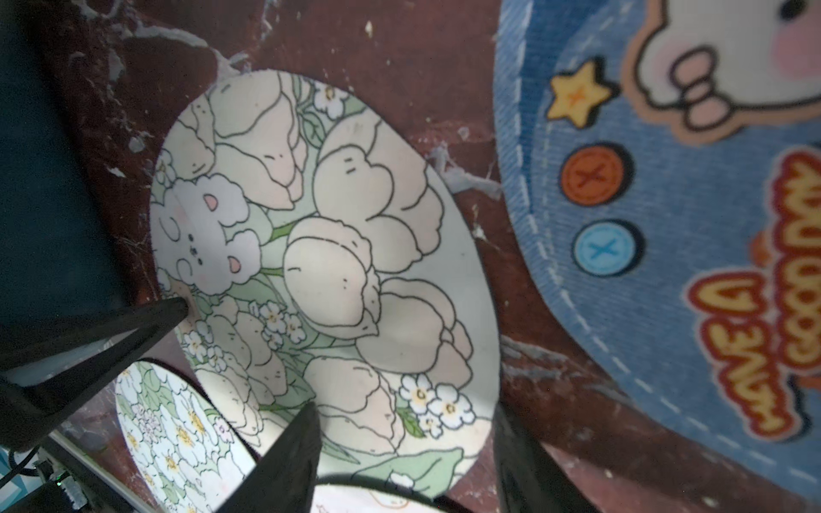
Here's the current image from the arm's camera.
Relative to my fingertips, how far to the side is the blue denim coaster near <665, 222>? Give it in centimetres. right by 6.0 centimetres
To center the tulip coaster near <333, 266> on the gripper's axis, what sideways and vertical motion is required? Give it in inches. left by 1.1 inches, up by 1.4 inches
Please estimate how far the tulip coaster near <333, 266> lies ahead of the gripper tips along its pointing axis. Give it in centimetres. 3.2 centimetres
